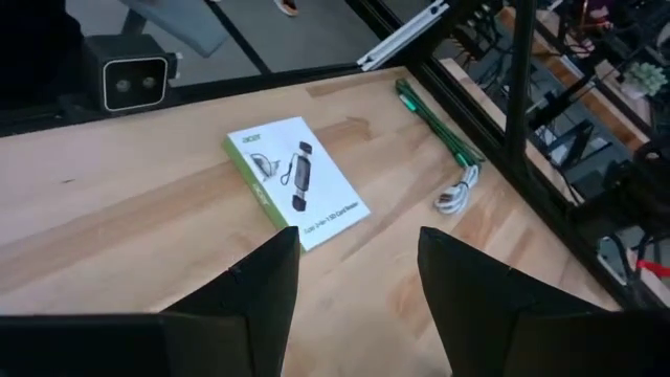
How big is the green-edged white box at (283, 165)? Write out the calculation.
True span ≈ 11.4 cm
Edges: (256, 127), (334, 235)
Span in pixels = √((334 − 256)² + (235 − 127)²) = 133 px
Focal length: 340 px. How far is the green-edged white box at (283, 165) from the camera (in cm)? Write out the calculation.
Depth = focal length × true span / span in pixels = 340 × 11.4 / 133 = 29.1 cm
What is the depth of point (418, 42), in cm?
51.3
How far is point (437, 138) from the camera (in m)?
0.47
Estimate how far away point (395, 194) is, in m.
0.36
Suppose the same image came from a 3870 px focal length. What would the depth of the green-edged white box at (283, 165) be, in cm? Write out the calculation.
Depth = focal length × true span / span in pixels = 3870 × 11.4 / 133 = 331.7 cm
